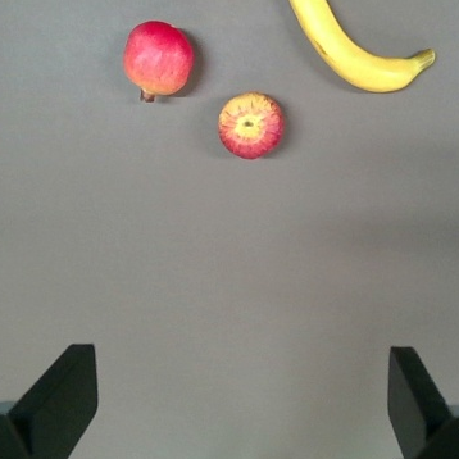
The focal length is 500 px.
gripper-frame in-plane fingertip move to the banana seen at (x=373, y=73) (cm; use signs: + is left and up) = [-12.0, 15.0]
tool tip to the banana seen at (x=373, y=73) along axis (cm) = 39.5
